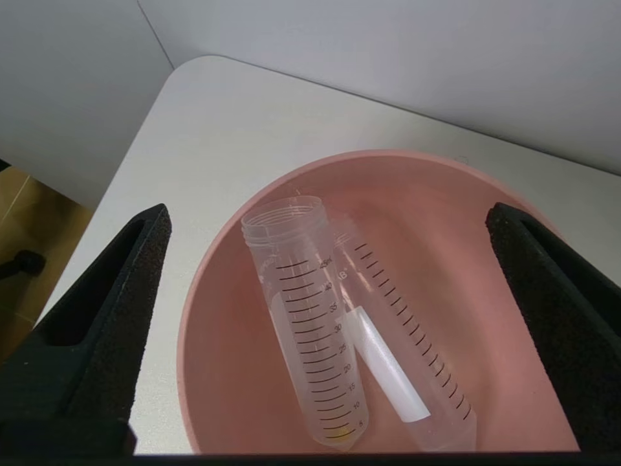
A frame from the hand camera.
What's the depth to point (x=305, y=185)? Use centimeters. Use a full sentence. Point (x=305, y=185) is at a depth of 17.0 cm.
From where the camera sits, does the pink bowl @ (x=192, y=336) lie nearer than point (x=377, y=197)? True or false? true
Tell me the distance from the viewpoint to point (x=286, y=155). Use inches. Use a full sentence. Point (x=286, y=155) sits 9.8 in from the camera.
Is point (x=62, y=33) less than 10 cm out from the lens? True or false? false
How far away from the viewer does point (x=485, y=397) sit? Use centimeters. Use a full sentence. In camera coordinates, point (x=485, y=397) has a depth of 18.7 cm.
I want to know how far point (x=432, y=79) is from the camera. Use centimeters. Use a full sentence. The z-distance from the camera to point (x=432, y=79) is 21.9 cm.
